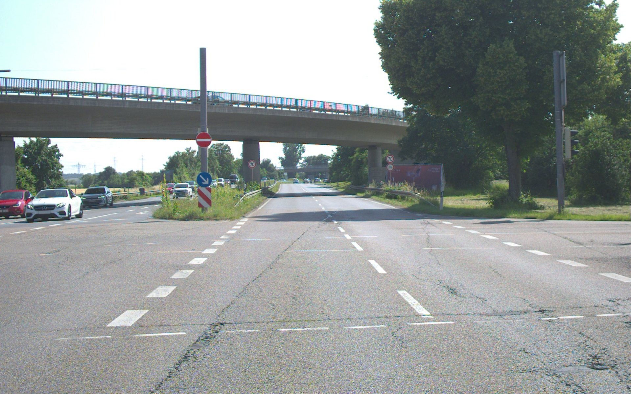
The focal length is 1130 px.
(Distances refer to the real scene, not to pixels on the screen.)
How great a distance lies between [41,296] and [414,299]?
4828 millimetres

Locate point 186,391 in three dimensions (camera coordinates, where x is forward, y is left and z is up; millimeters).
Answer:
(8111, 917, -1419)

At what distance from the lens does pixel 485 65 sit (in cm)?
5114

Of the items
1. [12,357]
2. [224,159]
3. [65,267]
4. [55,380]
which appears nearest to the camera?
[55,380]

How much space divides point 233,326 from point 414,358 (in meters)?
2.66

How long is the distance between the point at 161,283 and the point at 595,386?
30.5 feet

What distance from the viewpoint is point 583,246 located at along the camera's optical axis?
82.2ft

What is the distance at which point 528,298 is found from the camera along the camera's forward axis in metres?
14.3

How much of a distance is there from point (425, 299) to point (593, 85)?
121ft

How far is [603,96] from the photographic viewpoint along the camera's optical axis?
49091 millimetres

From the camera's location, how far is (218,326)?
38.1ft

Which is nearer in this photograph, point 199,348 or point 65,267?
point 199,348

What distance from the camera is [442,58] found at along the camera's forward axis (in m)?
52.5

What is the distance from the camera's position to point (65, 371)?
29.2 ft

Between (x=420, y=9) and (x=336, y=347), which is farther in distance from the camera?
(x=420, y=9)

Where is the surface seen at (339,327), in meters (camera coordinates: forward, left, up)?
(11.72, -0.27, -1.40)

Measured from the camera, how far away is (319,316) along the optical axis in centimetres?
1236

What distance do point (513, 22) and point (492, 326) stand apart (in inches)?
1647

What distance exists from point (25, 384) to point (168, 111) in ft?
237

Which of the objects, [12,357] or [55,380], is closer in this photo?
[55,380]

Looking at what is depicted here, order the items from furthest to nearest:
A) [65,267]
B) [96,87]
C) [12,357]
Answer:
[96,87]
[65,267]
[12,357]

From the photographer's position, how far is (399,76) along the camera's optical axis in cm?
5340

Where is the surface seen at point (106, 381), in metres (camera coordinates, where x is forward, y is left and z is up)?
(8.52, 1.57, -1.42)
